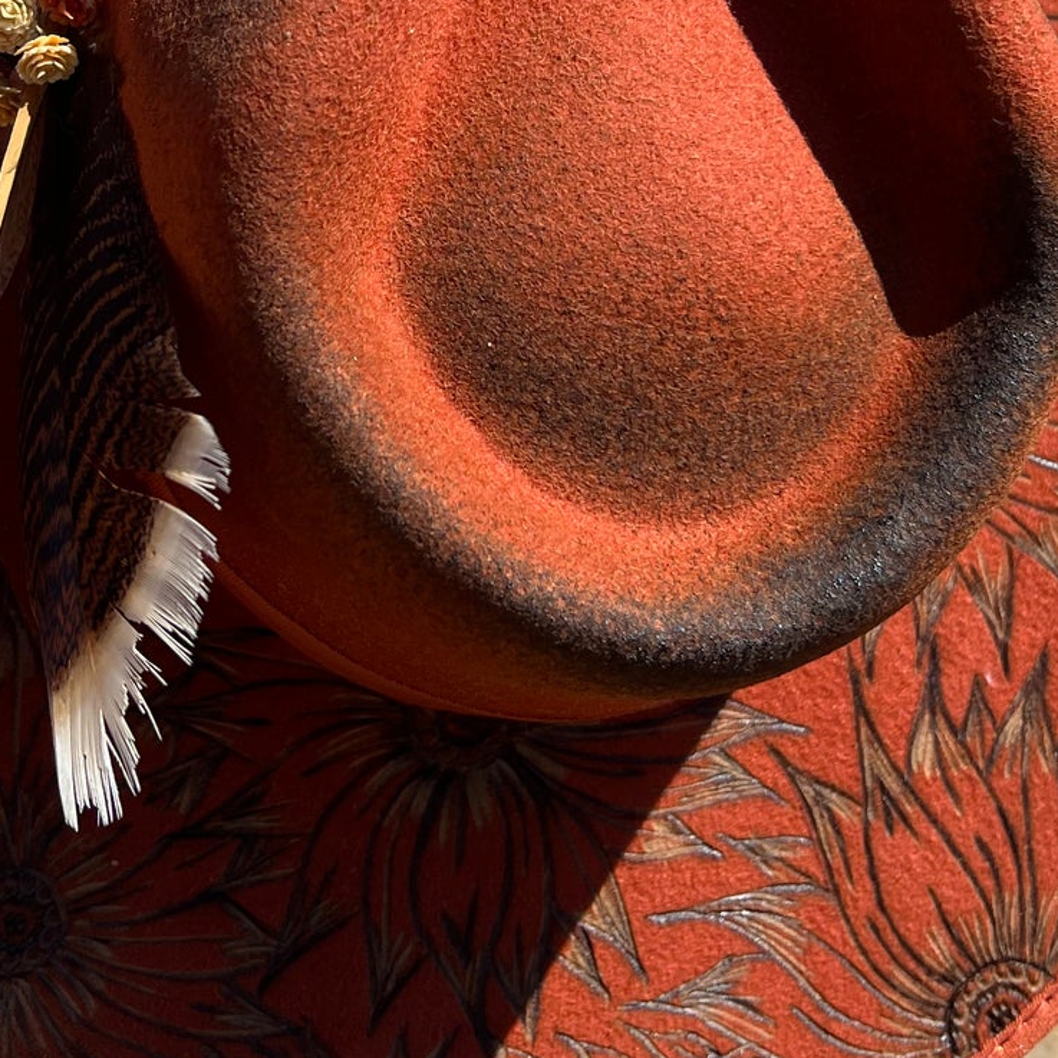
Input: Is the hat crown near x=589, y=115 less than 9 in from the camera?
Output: no
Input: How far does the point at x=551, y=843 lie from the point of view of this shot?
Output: 20.6 in
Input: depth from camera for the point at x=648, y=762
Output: 20.8 in
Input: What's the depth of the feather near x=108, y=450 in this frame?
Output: 17.7 in
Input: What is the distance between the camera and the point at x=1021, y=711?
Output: 21.1 in
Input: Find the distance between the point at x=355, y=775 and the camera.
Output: 20.4 in
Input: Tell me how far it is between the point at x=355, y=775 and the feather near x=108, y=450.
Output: 4.0 in
